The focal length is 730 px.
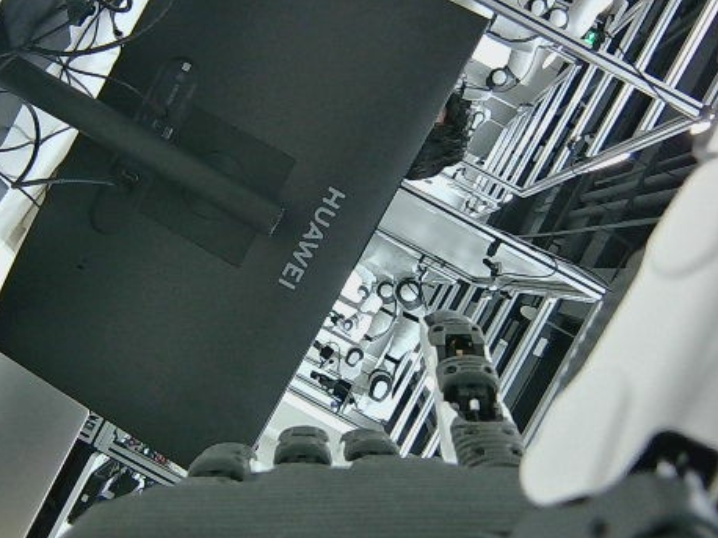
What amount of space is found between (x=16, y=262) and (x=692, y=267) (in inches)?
30.38

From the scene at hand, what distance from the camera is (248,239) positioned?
2.309 ft

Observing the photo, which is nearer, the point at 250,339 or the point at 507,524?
the point at 507,524

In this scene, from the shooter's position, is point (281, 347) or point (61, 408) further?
point (61, 408)

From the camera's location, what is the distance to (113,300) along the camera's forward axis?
2.370 ft

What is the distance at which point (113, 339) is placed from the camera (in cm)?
72.3

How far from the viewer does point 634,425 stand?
76 millimetres

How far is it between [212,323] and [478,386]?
1.770 feet

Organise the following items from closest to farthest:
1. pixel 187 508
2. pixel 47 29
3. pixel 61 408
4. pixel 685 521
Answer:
1. pixel 685 521
2. pixel 187 508
3. pixel 47 29
4. pixel 61 408

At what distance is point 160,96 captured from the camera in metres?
0.72

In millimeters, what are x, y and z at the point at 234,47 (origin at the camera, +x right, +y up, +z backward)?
(-123, 218, -716)

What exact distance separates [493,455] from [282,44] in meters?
0.61

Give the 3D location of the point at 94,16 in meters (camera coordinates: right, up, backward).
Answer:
(-0.294, 0.281, -0.798)

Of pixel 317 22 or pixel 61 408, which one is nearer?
pixel 317 22

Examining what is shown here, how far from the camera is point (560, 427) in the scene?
83 millimetres

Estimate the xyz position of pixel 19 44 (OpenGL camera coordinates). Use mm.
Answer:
(-315, 208, -661)

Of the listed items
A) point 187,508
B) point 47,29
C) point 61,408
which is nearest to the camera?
point 187,508

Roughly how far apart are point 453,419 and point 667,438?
0.12 metres

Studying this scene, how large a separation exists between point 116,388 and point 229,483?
26.34 inches

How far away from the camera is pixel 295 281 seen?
0.70 meters

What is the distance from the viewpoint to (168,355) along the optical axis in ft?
2.34

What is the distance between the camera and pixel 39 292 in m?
0.74

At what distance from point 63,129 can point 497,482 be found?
89.2 centimetres
